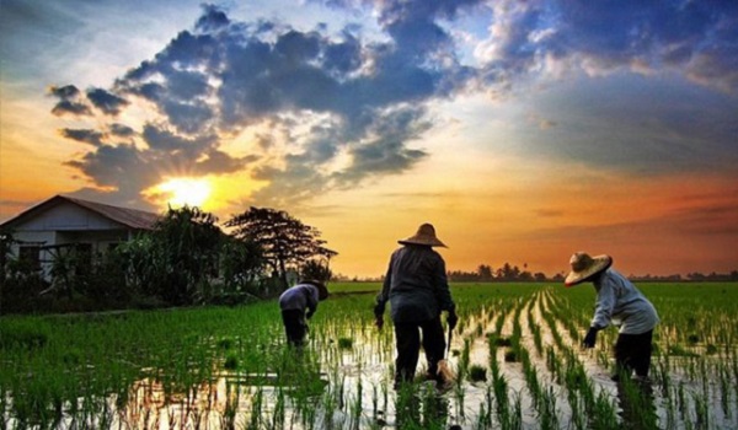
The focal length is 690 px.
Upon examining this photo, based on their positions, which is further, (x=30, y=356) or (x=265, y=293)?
(x=265, y=293)

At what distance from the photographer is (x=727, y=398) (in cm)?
507

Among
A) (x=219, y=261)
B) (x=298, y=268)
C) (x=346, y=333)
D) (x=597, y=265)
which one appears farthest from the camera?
(x=298, y=268)

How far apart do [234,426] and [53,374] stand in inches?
88.0

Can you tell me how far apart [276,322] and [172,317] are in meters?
2.00

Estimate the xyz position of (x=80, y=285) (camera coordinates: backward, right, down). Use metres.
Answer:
(-15.05, -6.32, 1.55)

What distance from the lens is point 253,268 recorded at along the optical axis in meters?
23.0

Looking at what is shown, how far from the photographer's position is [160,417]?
4.54 metres

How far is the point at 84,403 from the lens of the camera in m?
4.54

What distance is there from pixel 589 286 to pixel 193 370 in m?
39.1

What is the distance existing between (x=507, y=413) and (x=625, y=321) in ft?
6.57

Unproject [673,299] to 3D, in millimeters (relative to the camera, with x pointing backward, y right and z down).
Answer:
(-21703, 9616, 2661)

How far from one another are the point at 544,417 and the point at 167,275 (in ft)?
48.9

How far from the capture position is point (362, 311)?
1579cm

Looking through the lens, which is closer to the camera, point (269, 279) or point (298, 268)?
point (269, 279)

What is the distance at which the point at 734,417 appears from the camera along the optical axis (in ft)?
15.0

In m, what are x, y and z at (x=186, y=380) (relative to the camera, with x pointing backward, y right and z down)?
(-5.54, -1.47, 1.33)

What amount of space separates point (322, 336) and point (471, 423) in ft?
17.2

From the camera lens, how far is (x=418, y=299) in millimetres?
5762

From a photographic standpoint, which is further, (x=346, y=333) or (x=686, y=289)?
(x=686, y=289)

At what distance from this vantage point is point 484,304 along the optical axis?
63.9ft

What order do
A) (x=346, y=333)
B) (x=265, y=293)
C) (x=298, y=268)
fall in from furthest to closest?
(x=298, y=268)
(x=265, y=293)
(x=346, y=333)

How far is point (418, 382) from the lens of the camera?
5789mm
